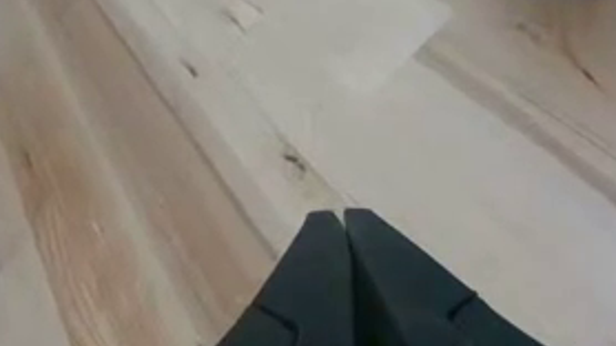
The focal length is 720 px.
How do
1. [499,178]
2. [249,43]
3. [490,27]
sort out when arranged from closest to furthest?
[499,178], [490,27], [249,43]

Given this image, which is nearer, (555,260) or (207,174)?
(555,260)

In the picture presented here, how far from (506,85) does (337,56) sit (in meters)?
0.064

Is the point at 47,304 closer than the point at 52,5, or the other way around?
the point at 47,304

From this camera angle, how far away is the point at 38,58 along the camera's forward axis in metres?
0.355

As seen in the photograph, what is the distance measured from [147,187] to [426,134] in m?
0.110

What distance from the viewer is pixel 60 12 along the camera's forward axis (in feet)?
1.205

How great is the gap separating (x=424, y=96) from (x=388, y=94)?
13 millimetres

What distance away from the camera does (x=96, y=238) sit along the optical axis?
10.68 inches

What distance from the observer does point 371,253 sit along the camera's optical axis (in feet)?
0.294

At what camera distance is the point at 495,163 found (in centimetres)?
20.5

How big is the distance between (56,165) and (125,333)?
3.82 inches

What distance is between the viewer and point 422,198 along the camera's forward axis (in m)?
0.211

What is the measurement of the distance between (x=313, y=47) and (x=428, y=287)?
0.191 m

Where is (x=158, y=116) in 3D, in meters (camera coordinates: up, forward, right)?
(0.023, 0.287, -0.061)

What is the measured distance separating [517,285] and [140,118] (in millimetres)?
168

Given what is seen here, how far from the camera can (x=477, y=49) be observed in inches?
8.90

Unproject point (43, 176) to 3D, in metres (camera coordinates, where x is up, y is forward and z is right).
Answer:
(-0.001, 0.307, -0.116)

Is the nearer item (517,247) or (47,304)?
(517,247)

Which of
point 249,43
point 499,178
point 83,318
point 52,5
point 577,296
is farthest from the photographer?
point 52,5

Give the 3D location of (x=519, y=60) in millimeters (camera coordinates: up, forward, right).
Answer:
(34, 216, 63)

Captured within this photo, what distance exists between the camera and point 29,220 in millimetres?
297

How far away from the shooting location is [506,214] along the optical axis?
0.196m
